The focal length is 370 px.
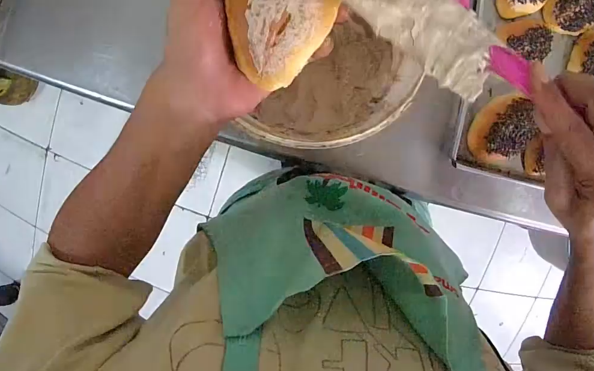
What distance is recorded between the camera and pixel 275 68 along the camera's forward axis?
0.217 metres

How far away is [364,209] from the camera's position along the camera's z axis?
35.8 cm

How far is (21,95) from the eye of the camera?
1.249 m

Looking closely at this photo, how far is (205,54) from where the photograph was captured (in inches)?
8.42

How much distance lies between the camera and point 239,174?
4.609 ft

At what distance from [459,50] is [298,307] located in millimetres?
197

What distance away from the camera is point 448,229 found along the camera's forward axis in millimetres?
1353

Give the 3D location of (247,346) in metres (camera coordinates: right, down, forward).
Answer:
(-0.027, 0.101, 0.212)

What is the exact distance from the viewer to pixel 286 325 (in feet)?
0.780

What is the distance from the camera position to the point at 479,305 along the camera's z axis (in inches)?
58.88

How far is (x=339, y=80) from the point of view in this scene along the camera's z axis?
39.8 cm

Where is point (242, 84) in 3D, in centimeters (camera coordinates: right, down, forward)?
(-3.5, -6.6, 23.5)

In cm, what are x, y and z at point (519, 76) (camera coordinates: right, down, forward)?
(14.1, -5.9, 19.3)
